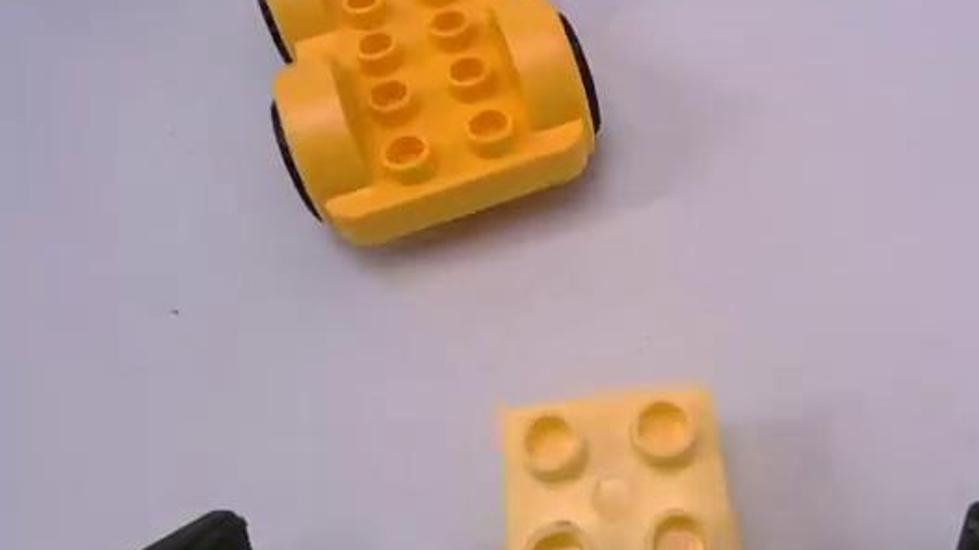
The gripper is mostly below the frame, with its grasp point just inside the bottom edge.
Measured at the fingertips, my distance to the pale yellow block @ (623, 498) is 0.007 m.
